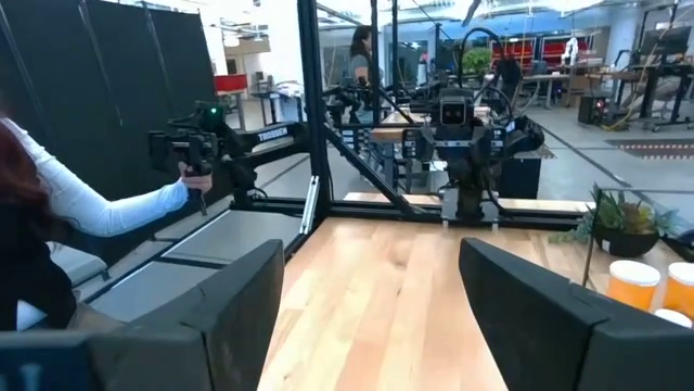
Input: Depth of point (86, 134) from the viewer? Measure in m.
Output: Approximately 2.19 m.
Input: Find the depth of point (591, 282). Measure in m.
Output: Estimated at 0.57 m.
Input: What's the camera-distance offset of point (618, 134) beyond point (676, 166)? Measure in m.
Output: Around 1.31 m deeper.
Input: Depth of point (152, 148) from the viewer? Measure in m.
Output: Looks like 1.01 m.
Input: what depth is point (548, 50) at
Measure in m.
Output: The camera is 4.68 m from point (548, 50).
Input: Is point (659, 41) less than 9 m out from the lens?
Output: Yes.
